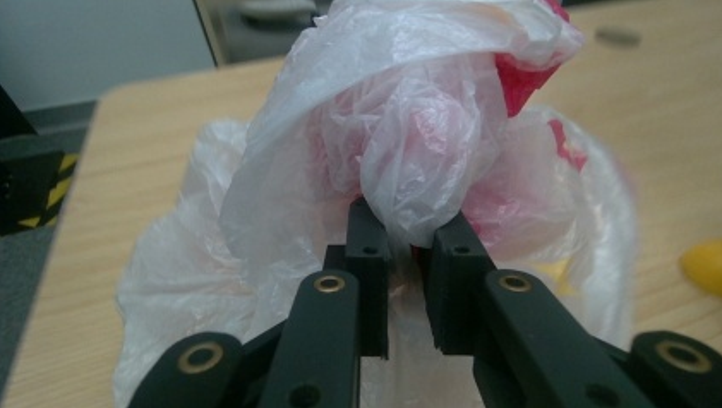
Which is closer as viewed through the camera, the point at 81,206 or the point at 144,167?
the point at 81,206

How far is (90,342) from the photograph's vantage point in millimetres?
194

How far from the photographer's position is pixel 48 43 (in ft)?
3.761

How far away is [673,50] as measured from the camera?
393 mm

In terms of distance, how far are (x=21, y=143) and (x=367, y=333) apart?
164.2cm

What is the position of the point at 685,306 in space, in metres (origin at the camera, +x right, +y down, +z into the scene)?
(0.177, 0.056, 0.201)

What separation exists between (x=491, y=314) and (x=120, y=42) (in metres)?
1.499

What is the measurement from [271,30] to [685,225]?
6.210ft

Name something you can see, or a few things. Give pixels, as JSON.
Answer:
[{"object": "bag", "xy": [410, 108]}]

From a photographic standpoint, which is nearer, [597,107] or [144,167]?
[144,167]

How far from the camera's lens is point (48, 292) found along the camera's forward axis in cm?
21.4

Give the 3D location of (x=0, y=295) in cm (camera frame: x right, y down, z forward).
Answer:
(-84.6, 21.6, 87.3)

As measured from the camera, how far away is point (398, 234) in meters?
0.093

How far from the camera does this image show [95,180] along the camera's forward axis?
28.0 centimetres

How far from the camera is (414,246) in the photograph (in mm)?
96

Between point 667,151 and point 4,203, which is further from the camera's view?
point 4,203

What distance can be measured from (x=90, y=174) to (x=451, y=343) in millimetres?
311

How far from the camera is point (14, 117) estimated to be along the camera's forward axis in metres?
1.058
